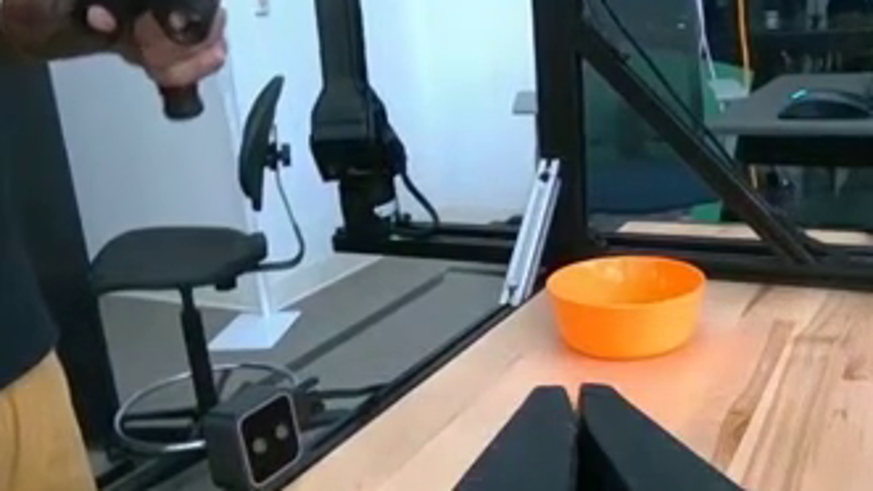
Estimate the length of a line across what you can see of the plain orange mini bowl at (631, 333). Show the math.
Actual span ~ 10.6 cm
Edges: (555, 307), (700, 307)
Apparent span = 700 - 555 = 145 px
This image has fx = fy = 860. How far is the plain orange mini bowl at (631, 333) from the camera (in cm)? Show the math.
Depth = focal length * actual span / apparent span = 860 * 10.6 / 145 = 62.9 cm
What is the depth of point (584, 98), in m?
0.81
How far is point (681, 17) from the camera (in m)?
2.70
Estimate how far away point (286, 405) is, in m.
0.48
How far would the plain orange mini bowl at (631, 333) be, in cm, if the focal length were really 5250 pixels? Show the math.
Depth = focal length * actual span / apparent span = 5250 * 10.6 / 145 = 383.8 cm
